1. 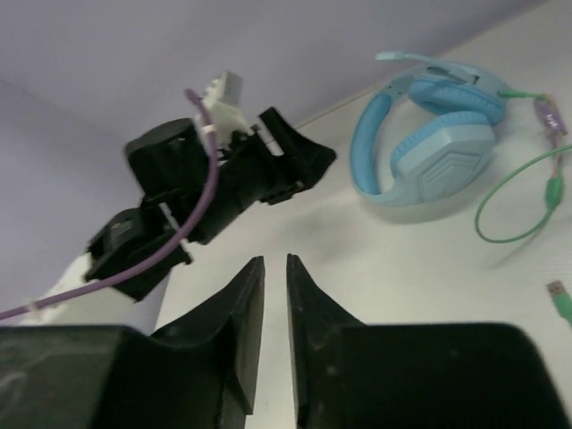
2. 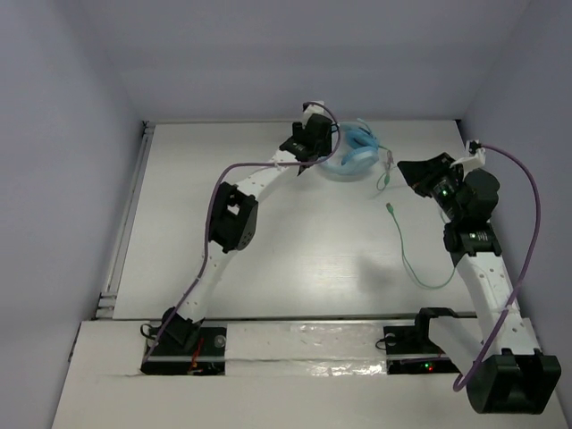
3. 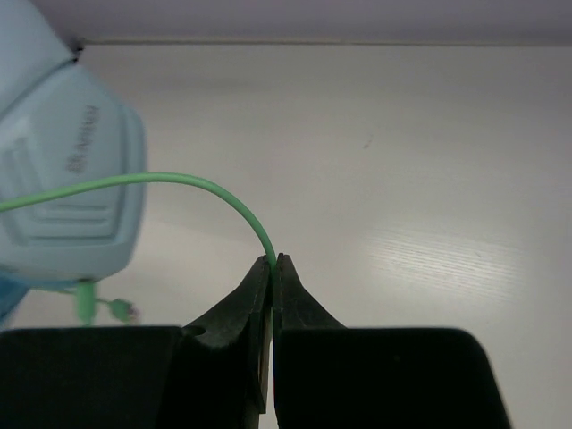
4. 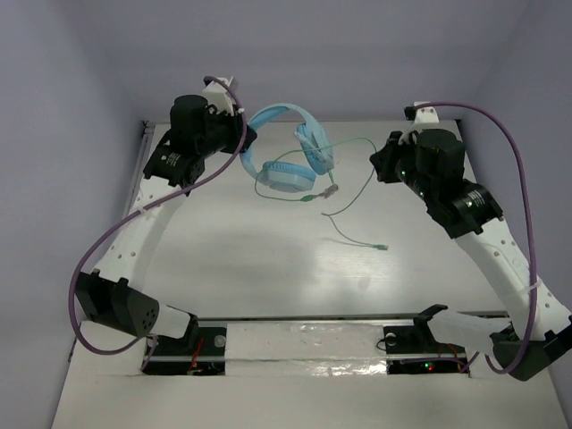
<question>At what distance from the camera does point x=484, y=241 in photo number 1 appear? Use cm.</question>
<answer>36.9 centimeters.</answer>
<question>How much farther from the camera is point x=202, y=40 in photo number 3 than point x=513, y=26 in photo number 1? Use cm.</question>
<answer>23.7 centimeters.</answer>
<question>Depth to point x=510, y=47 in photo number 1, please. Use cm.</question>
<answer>44.0 centimeters.</answer>
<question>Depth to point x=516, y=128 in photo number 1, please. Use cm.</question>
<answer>39.1 centimeters.</answer>
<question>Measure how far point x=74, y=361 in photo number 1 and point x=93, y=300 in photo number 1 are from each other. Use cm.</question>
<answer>33.5 centimeters.</answer>
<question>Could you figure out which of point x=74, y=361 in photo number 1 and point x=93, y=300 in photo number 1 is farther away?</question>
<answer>Point x=93, y=300 in photo number 1.</answer>
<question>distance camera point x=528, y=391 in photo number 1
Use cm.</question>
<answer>2.9 centimeters.</answer>
